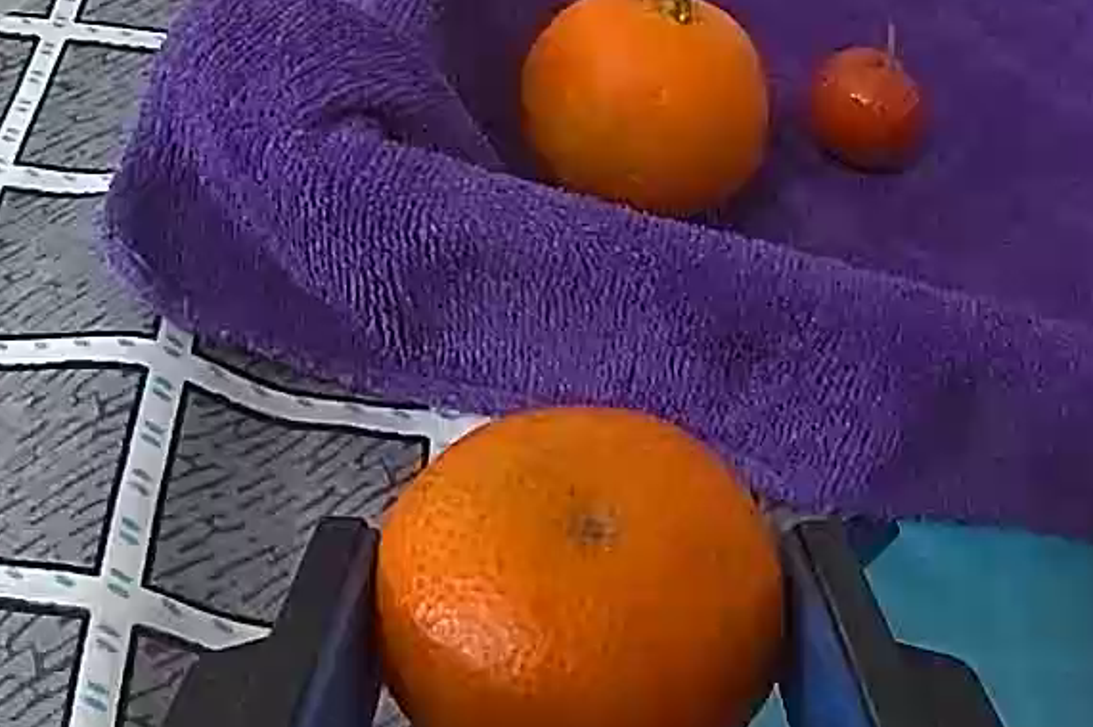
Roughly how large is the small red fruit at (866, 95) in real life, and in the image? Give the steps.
Actual size ≈ 2.4 cm
Opposite edges: (866, 48), (866, 171)
Apparent size = 171 − 48 = 123 px
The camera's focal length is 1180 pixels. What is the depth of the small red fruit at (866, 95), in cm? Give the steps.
Distance from the camera = focal length × actual size ÷ apparent size = 1180 × 2.4 ÷ 123 = 23.0 cm
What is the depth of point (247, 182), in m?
0.159
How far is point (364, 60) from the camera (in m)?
0.161
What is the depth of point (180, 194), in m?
0.166
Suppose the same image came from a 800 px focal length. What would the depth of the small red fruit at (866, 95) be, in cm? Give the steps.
Distance from the camera = focal length × actual size ÷ apparent size = 800 × 2.4 ÷ 123 = 15.6 cm
